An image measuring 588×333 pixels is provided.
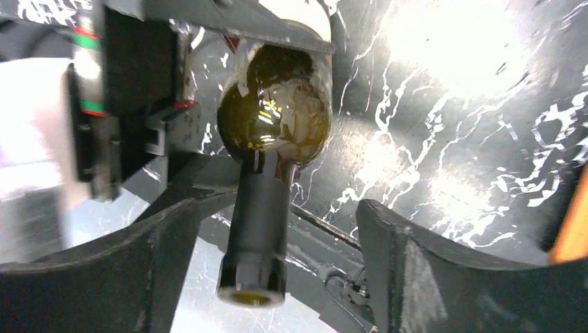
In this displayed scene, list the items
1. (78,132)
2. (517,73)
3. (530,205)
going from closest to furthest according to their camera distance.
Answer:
(78,132)
(517,73)
(530,205)

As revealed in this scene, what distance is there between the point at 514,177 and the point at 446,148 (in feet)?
0.22

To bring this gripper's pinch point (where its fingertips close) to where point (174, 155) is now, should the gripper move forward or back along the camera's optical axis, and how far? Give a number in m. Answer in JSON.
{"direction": "forward", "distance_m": 0.034}

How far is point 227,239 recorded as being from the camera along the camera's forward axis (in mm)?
446

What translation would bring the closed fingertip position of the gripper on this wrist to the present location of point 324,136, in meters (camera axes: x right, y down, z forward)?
(0.026, -0.038, 0.035)

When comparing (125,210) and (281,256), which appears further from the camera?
(125,210)

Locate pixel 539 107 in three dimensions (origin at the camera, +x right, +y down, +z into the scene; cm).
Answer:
(22.3, -5.6, 27.1)

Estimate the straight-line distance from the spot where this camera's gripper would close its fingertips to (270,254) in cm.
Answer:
2.7

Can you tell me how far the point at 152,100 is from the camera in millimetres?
155

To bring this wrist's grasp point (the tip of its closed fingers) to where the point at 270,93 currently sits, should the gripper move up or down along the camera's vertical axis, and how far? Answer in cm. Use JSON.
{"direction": "up", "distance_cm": 5.9}

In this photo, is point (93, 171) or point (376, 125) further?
point (376, 125)

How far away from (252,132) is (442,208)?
25.2 cm

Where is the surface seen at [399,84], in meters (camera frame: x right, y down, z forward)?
(0.108, -0.088, 0.310)

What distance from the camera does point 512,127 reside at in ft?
0.93

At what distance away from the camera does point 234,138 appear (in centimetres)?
17.0

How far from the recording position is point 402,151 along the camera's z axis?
325 millimetres

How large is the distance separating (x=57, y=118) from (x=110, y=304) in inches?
3.02

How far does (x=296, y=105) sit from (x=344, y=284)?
0.29 meters

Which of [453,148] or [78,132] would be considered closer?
[78,132]

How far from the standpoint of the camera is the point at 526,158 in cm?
28.4

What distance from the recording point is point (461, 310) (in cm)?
6.3

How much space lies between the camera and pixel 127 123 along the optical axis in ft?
0.47

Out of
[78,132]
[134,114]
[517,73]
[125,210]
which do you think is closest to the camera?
[78,132]

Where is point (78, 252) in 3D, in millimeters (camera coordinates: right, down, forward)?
(-57, 22, 79)

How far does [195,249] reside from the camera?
47.8 centimetres

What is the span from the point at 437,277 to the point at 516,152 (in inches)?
11.13

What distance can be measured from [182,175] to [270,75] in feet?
0.28
